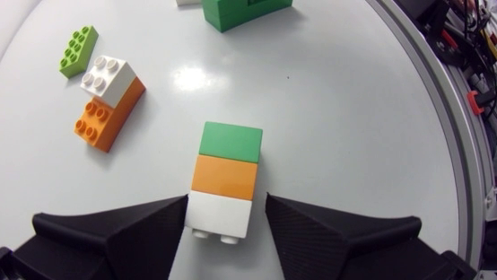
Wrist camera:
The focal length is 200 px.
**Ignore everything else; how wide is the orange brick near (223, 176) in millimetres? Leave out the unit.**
18

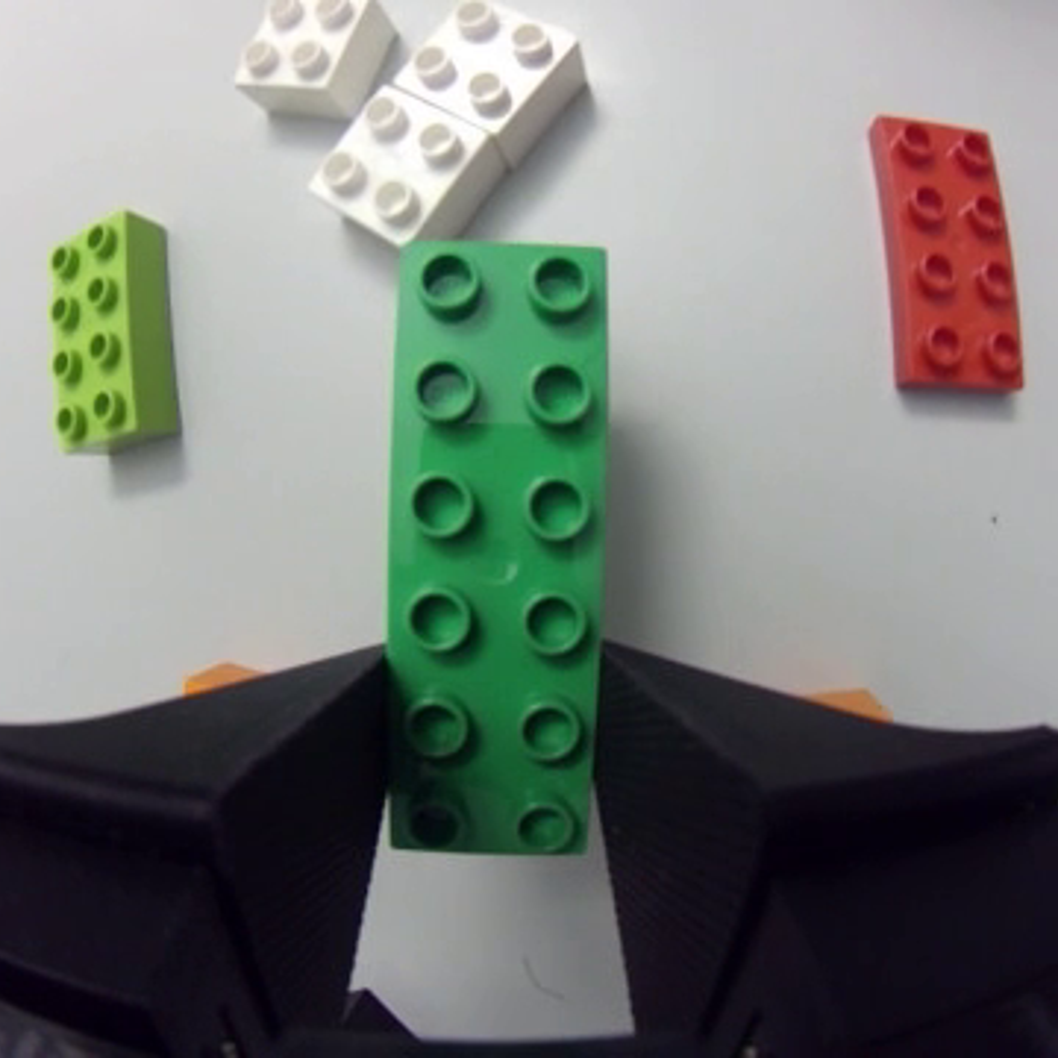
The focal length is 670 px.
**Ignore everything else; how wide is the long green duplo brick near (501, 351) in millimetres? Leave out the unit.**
30

